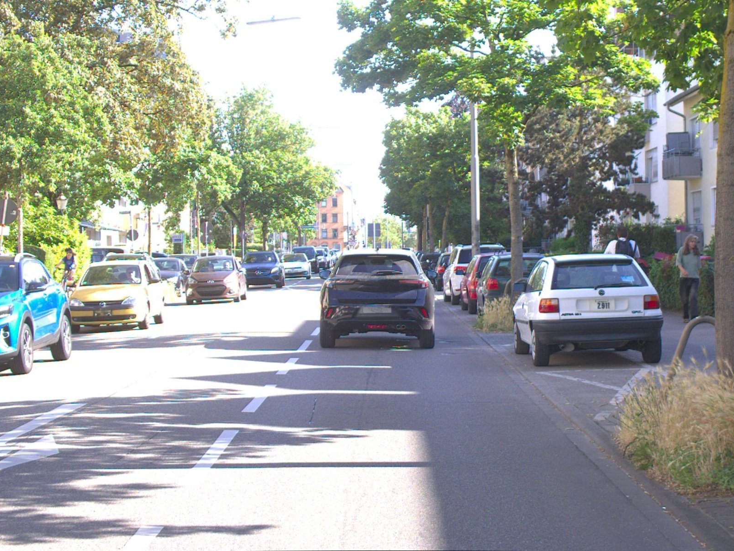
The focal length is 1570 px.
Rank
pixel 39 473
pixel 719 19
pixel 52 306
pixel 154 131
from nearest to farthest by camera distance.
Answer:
1. pixel 39 473
2. pixel 719 19
3. pixel 52 306
4. pixel 154 131

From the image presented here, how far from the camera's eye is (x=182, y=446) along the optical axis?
12007 millimetres

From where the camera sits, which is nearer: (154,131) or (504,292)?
(504,292)

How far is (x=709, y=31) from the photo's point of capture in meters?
14.2

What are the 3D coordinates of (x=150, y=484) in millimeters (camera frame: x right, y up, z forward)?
(-1404, -1344, 10214)

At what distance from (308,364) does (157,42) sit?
2602 cm

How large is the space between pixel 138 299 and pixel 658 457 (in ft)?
71.7

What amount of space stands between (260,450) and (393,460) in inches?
43.9

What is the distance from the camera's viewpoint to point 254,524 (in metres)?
8.74

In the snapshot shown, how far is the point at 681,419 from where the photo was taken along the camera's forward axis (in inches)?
419

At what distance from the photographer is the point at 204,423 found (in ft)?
44.0

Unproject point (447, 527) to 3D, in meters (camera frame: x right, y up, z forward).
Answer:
(0.44, -1.38, 8.65)

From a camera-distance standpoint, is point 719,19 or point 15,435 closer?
point 15,435

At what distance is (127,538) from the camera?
821 cm

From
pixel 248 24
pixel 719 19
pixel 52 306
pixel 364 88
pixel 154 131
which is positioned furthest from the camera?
pixel 154 131

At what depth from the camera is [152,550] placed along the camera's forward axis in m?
7.90

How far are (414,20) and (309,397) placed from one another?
1259 centimetres

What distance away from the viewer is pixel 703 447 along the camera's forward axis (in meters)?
10.5

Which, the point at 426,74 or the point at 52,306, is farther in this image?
the point at 426,74

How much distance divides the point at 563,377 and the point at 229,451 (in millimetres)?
7461

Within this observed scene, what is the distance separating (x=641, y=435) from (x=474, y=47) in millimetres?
18626

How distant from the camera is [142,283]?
32.3m

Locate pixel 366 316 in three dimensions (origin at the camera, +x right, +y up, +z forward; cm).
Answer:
(-1, -60, 2318)
